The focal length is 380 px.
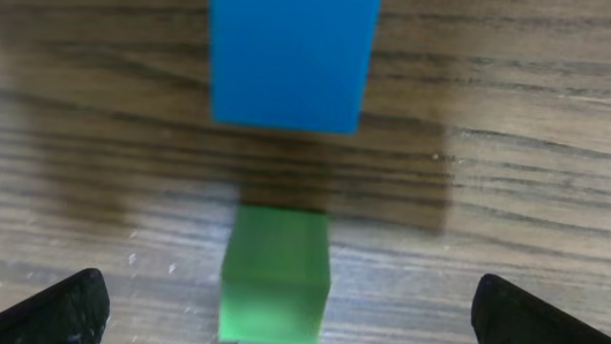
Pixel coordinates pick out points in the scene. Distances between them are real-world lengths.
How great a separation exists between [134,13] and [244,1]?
3.9 centimetres

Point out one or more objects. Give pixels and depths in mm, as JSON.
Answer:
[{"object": "green cube", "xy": [274, 275], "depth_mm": 87}, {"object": "blue cube", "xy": [295, 43], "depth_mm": 61}]

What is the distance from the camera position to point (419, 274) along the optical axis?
12.0 cm

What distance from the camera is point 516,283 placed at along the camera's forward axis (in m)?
0.122

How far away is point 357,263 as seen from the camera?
118 millimetres

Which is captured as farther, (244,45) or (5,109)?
(5,109)

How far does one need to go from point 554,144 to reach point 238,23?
0.280ft

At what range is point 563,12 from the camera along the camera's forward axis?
0.274 ft

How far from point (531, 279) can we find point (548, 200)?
3.0cm

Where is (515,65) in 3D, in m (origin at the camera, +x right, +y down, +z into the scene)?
(0.048, -0.024, 0.089)

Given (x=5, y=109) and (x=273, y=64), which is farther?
(x=5, y=109)

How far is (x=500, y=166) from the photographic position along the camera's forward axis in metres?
0.102

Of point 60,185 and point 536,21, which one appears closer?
point 536,21

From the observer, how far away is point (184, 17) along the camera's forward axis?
8.3 cm

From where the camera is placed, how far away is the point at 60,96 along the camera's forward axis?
92 mm

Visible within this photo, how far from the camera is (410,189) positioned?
10.5 cm

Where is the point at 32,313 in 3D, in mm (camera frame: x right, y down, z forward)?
(-54, 28, 71)
